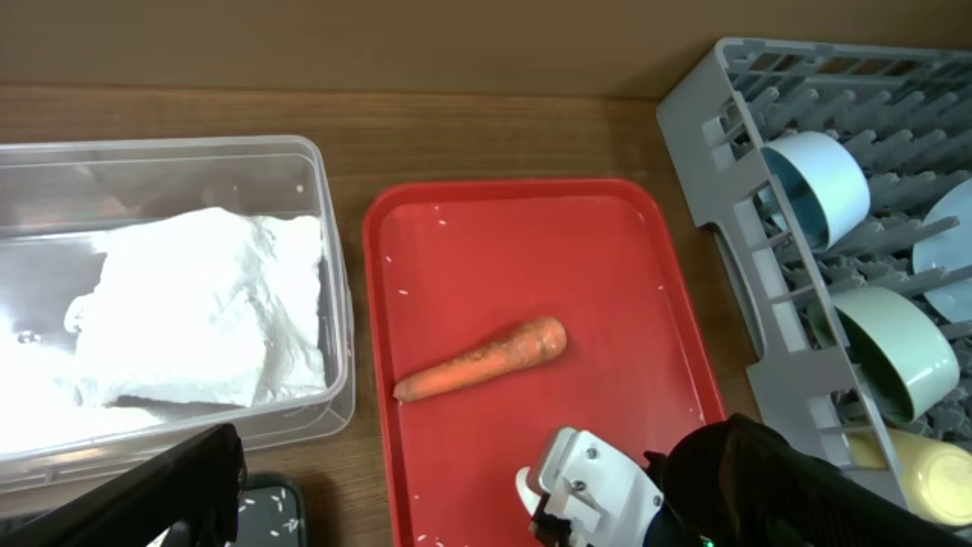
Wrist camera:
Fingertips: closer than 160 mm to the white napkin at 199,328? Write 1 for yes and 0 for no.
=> 0
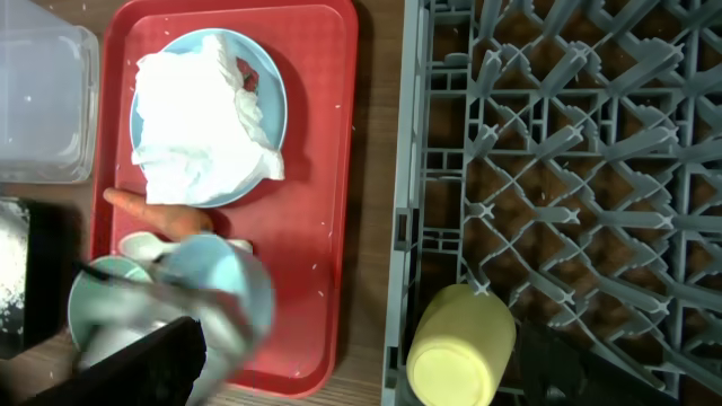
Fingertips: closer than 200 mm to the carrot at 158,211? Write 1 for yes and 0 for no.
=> 0
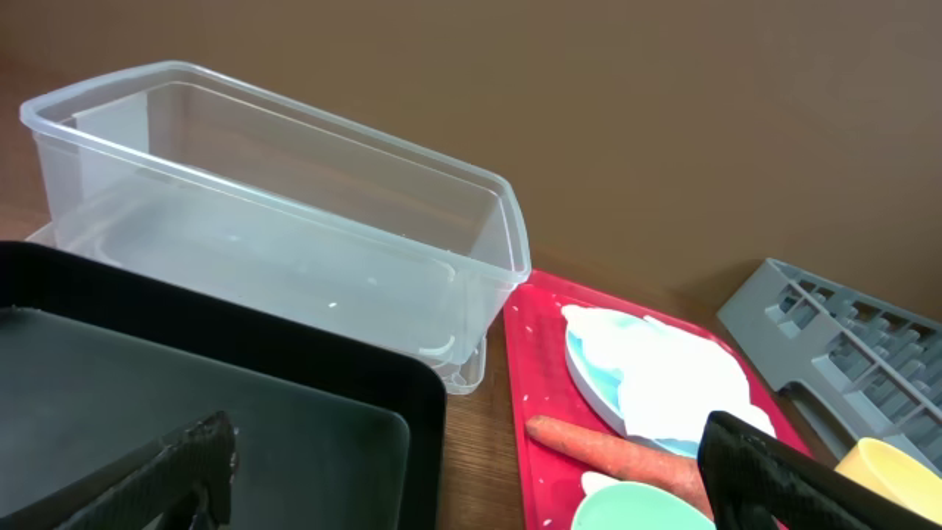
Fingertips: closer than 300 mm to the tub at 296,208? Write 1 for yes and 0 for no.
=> 1
